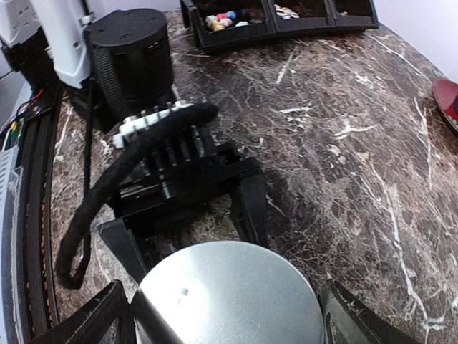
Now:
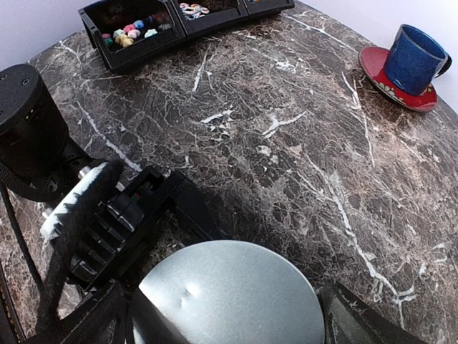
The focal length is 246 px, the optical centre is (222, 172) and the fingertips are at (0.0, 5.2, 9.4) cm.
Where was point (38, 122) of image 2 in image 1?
[149, 61]
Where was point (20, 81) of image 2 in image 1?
[147, 18]
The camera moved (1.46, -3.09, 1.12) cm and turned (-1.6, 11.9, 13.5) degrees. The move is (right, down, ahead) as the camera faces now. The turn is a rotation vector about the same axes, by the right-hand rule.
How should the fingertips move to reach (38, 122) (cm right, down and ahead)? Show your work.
Same point in image 1: (149, 61)
Lens distortion: large, but it has little effect on this depth
Corrected for the turn = (149, 61) rotated by (1.6, -11.9, -13.5) degrees = (59, 70)
Shift in y = 70 − 122 = -52 px
Pixels from centre = 70 − 172 = -102 px
Depth = (focal length × move down − pixels from centre × move ahead) / shift = (246 × (-3.09) − (-102) × 1.12) / (-52) = (-760.14 − (-114.24)) / (-52) = -645.9 / (-52) = 12.4 cm
Right of the camera ≈ -11.7 cm
Down from the camera ≈ -3.2 cm
From the fingertips = (right, down, depth) − fingertips = (-11.7, -3.2, 12.4) − (0.0, 5.2, 9.4) = (-11.7, -8.4, 3.0) cm
If I closed now, would that point be between the fingertips? no
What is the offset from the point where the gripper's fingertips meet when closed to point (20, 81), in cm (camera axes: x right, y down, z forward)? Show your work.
Same point in image 1: (147, 18)
Lens distortion: large, but it has little effect on this depth
Corrected for the turn = (147, 18) rotated by (1.6, -11.9, -13.5) degrees = (44, 22)
Shift in y = 22 − 81 = -59 px
Pixels from centre = 22 − 172 = -150 px
Depth = (focal length × move down − pixels from centre × move ahead) / shift = (246 × (-3.09) − (-150) × 1.12) / (-59) = (-760.14 − (-168)) / (-59) = -592.14 / (-59) = 10.0 cm
Right of the camera ≈ -11.5 cm
Down from the camera ≈ -5.2 cm
From the fingertips = (right, down, depth) − fingertips = (-11.5, -5.2, 10.0) − (0.0, 5.2, 9.4) = (-11.5, -10.4, 0.6) cm
If I closed now, would that point be between the fingertips? no
